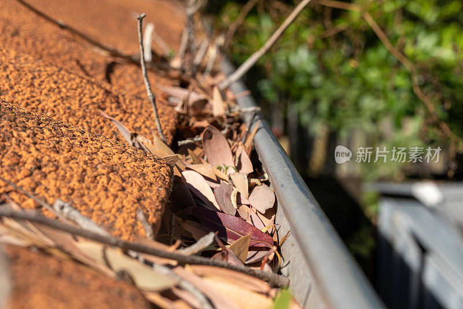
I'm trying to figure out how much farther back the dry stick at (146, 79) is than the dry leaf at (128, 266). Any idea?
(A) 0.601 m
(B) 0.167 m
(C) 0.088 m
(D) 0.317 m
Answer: B
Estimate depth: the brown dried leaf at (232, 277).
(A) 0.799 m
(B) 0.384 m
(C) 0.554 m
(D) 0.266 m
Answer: B
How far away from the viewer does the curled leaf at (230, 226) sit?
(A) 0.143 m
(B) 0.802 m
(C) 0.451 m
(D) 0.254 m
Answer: C
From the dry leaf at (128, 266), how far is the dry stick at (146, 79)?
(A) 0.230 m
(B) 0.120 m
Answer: A
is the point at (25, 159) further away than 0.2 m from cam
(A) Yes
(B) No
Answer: A
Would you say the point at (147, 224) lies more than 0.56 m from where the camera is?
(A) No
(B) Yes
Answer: A
